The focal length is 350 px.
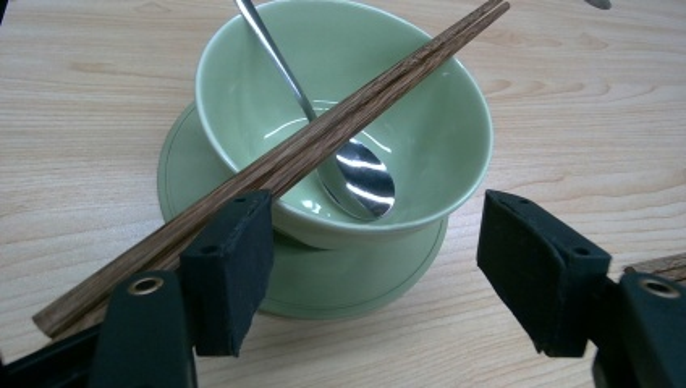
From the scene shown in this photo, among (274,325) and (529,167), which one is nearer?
(274,325)

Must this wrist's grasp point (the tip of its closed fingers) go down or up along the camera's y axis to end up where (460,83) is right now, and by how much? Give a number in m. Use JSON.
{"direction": "up", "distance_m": 0.060}

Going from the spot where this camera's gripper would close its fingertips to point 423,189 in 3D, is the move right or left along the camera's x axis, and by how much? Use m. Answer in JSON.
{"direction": "right", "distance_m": 0.030}

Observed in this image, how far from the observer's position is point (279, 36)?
16.4 centimetres

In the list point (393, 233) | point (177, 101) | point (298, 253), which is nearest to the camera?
point (393, 233)

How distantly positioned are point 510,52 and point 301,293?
288 millimetres

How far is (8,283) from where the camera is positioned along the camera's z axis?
0.457ft

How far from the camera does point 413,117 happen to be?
0.621 feet

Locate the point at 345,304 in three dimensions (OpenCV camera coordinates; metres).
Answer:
(0.001, 0.051, 0.164)

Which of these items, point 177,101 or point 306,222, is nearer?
point 306,222

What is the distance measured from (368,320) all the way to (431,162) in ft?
0.28

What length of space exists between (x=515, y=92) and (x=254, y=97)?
220mm

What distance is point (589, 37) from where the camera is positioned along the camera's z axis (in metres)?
0.37

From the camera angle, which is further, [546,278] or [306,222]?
[306,222]

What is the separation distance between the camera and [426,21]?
1.008ft

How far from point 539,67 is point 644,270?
0.624 feet

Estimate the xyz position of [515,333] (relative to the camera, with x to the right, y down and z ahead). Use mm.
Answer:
(89, 72, 181)

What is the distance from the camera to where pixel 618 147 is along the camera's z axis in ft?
0.93

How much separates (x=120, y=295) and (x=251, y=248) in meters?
0.03

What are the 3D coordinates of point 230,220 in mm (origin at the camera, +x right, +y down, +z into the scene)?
(-25, 6, 79)

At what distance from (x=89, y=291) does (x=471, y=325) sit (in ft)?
0.54

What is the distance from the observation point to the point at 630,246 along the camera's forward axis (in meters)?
0.23

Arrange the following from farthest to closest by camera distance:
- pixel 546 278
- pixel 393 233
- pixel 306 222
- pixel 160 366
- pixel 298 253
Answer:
pixel 298 253, pixel 393 233, pixel 306 222, pixel 546 278, pixel 160 366

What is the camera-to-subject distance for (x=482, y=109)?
15.4 centimetres

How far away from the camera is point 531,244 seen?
0.08 meters

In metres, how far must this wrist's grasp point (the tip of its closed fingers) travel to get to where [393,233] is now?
0.01

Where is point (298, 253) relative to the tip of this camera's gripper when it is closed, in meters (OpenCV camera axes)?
(-0.031, 0.021, 0.057)
